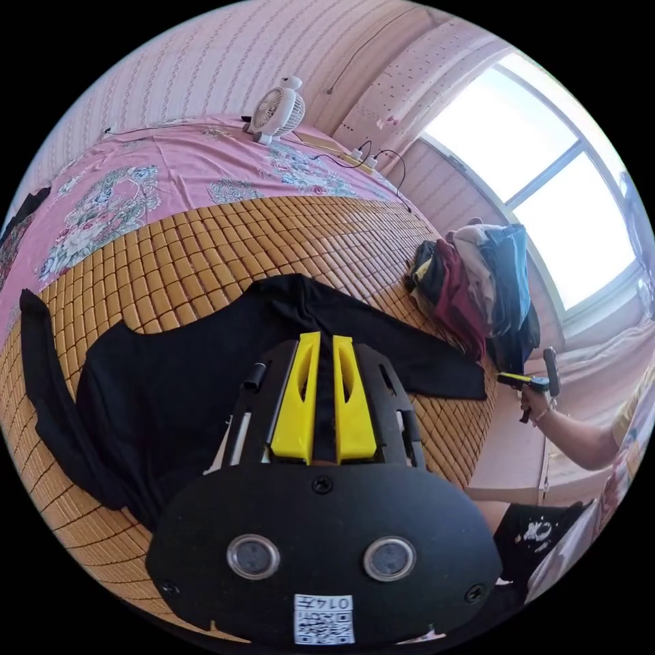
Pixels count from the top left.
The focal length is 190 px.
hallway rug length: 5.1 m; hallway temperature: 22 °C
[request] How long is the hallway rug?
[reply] The hallway rug is 5.1 m long.
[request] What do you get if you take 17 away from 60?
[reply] Forty-three (43)
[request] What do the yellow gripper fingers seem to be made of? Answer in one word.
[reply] Plastic
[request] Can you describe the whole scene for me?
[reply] A gripper with two yellow fingers is held over a dark garment spread on a tan, tiled-looking mat. Behind it are a pink floral cloth, a small white fan and a pile of clothes near a bright window. On the right, a person's arm reaches in holding another device with a yellow part.
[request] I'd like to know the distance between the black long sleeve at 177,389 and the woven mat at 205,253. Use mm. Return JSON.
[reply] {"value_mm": 242}
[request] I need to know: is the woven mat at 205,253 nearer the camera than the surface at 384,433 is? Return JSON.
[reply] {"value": false}
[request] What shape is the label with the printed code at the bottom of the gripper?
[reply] The label is roughly square.
